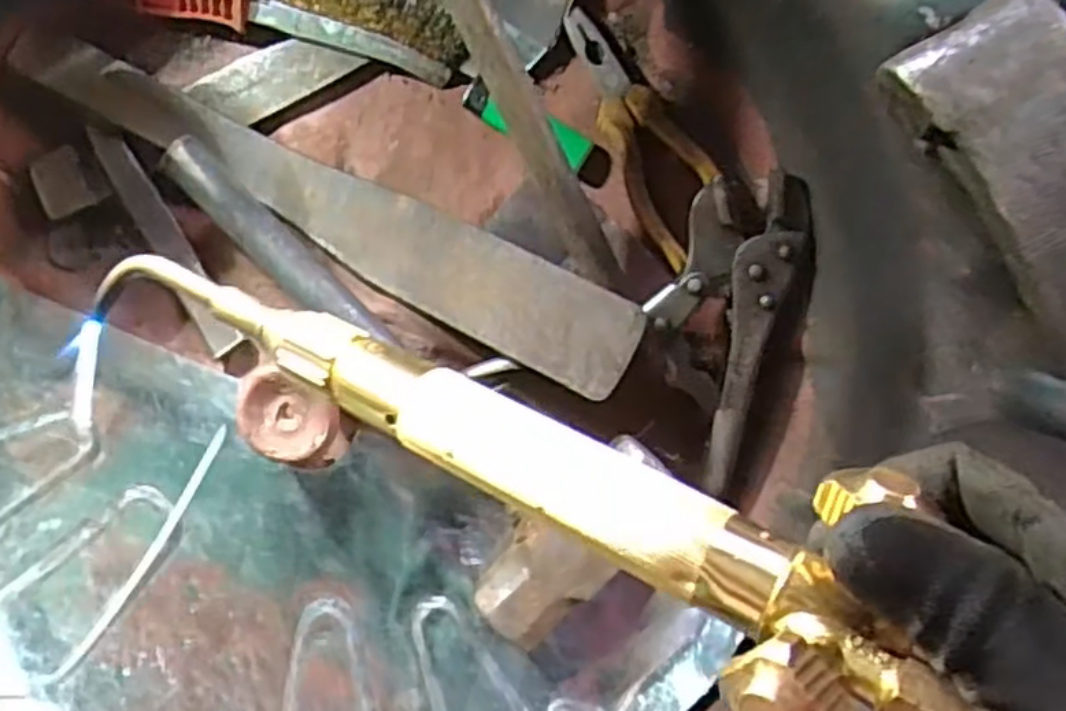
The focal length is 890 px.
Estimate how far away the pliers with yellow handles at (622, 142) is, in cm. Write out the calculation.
Edges: (573, 8), (679, 273)
True size ≈ 16.1 cm
Size in the image = sqrt((679 - 573)^2 + (273 - 8)^2) = 285 px
Distance from the camera = focal length * true size / size in the image = 890 * 16.1 / 285 = 50.3 cm
